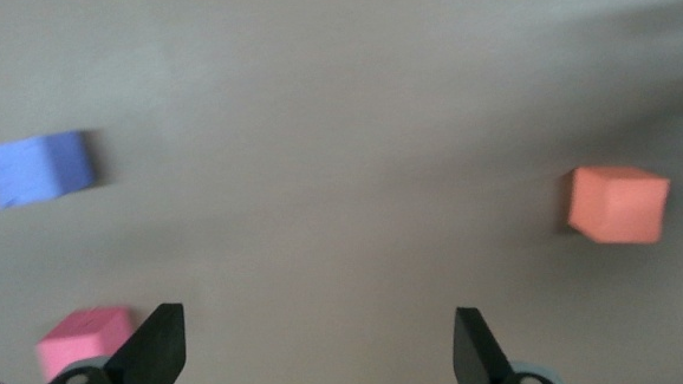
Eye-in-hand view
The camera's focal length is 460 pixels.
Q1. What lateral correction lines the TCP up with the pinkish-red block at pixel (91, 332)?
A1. left by 0.251 m

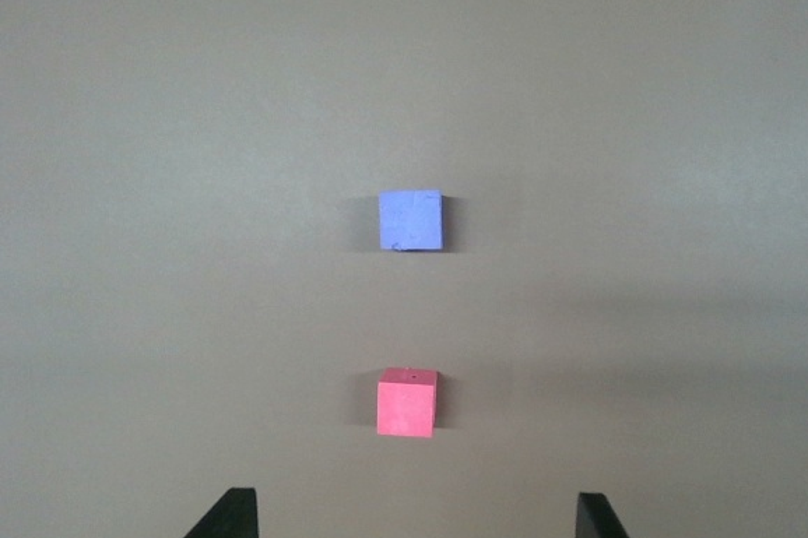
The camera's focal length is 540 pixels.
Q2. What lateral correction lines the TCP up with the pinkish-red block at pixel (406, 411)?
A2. left by 0.039 m

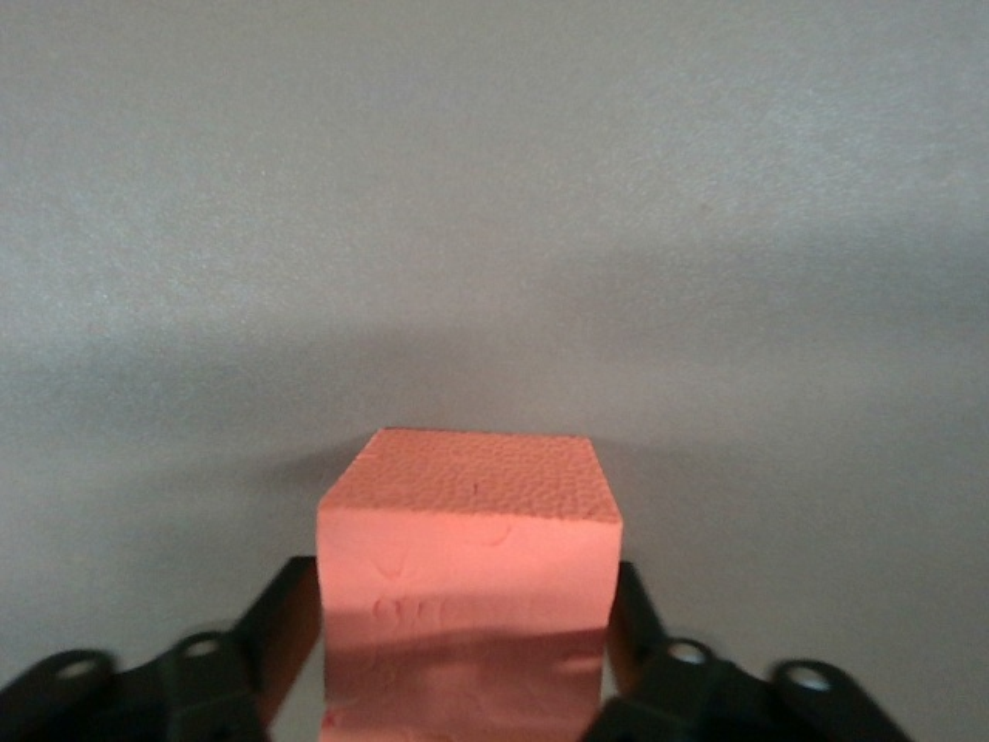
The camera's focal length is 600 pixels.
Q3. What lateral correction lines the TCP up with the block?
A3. right by 0.005 m

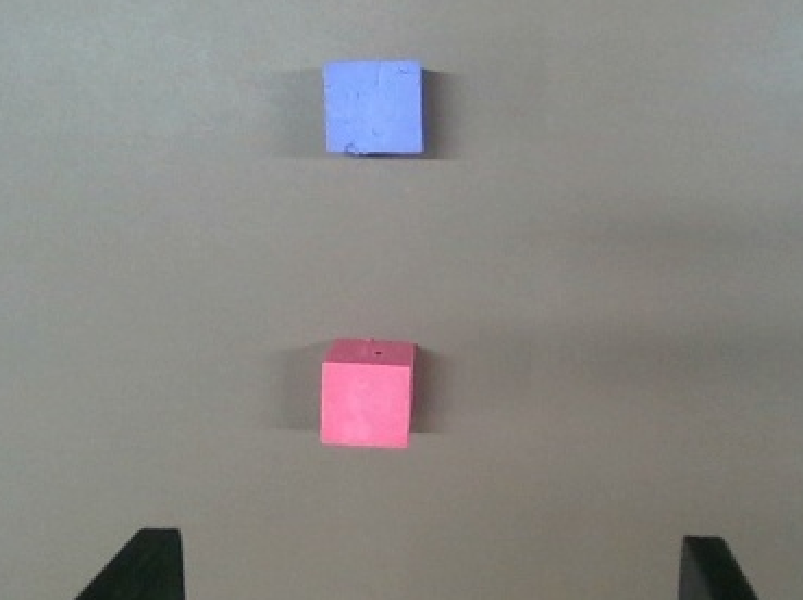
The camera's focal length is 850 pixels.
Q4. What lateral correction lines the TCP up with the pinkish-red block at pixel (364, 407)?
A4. left by 0.073 m

